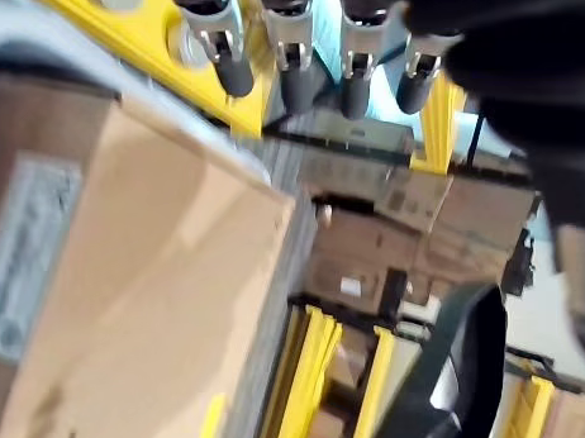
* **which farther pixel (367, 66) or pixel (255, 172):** pixel (255, 172)
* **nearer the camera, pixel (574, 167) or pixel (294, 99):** pixel (574, 167)
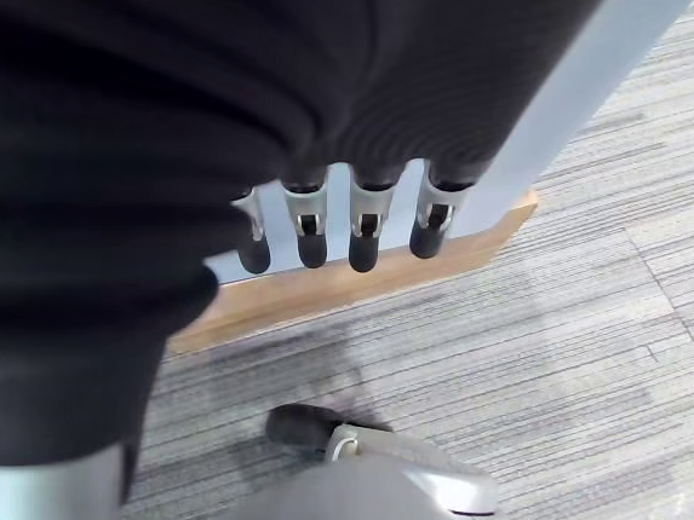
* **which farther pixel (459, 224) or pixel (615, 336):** pixel (615, 336)
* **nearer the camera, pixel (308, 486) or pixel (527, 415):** pixel (308, 486)
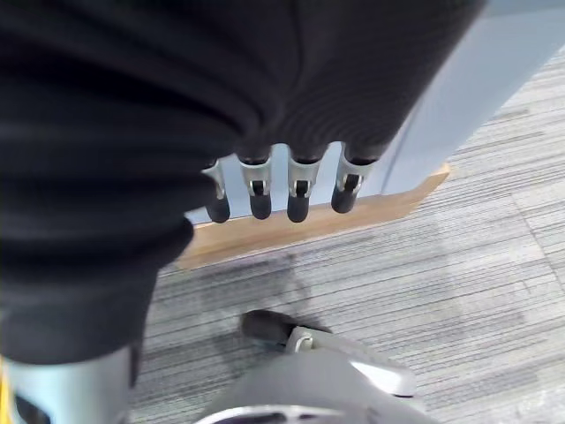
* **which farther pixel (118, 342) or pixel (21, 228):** pixel (118, 342)
